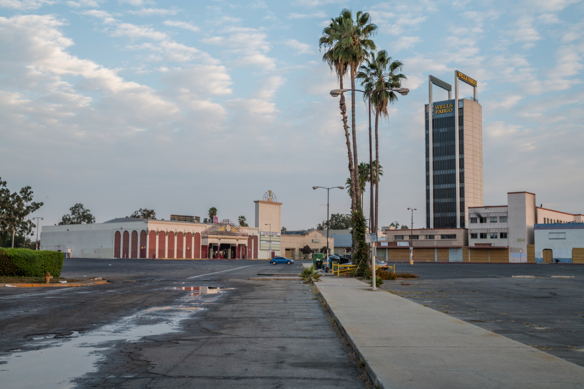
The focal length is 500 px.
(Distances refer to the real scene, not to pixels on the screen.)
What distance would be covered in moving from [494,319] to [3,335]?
11.4 m

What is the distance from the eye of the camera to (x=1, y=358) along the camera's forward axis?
8.02 meters

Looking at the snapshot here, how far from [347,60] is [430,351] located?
34.1m

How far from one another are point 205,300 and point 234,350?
388 inches

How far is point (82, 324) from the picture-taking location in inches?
468

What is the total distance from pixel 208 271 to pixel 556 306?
115ft

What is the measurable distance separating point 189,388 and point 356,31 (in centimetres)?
3699

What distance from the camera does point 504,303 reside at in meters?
17.6

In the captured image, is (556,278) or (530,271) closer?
(556,278)

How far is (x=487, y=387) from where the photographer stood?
229 inches

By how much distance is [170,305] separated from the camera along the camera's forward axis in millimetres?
16297

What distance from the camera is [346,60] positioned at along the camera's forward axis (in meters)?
39.5

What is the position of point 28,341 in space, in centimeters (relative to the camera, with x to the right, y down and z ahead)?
(-499, 279, 957)

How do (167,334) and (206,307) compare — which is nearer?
(167,334)

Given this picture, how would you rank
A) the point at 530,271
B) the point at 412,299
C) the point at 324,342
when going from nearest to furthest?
the point at 324,342 < the point at 412,299 < the point at 530,271

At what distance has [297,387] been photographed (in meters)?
6.35

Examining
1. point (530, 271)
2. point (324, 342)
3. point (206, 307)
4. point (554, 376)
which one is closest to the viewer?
point (554, 376)

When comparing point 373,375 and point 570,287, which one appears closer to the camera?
point 373,375

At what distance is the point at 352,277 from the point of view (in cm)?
3406

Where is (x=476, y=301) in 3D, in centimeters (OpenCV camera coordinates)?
(660, 384, 1809)

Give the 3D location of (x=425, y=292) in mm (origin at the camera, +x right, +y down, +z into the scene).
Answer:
(5951, 4374, 22578)

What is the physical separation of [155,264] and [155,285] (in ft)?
135

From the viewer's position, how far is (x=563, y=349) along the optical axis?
344 inches
